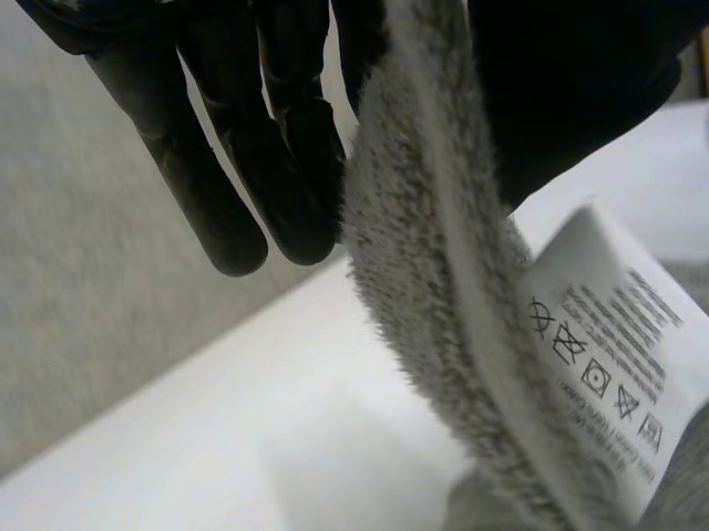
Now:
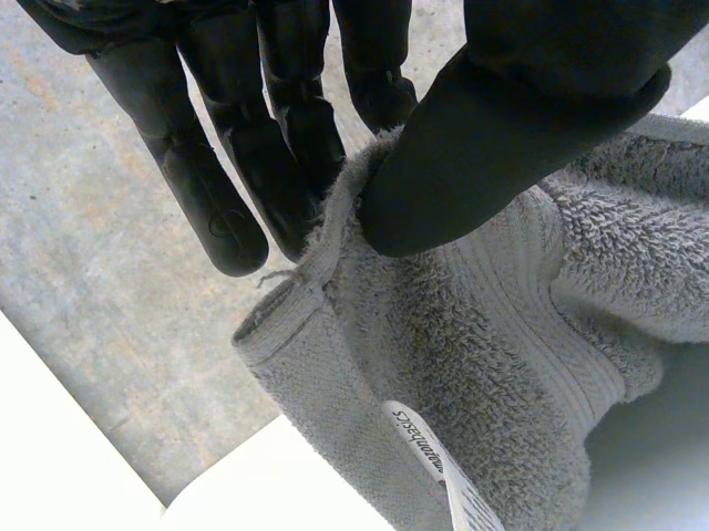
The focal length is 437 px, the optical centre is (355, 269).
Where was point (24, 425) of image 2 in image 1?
out of view
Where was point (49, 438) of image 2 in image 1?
out of view
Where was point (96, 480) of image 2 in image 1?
out of view
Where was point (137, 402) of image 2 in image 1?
out of view
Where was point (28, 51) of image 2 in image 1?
out of view
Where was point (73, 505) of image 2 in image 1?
out of view
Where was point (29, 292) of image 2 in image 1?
out of view
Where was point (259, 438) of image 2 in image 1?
[51, 458]
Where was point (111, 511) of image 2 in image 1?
out of view
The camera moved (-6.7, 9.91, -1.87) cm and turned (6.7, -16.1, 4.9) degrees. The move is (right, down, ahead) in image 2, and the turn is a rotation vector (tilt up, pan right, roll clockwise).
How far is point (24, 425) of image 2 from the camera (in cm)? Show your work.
Same point in image 1: out of view, so can't triangulate
Depth ≈ 50.3 cm
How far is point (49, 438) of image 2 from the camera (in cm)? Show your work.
Same point in image 1: out of view, so can't triangulate
Depth ≈ 52.3 cm
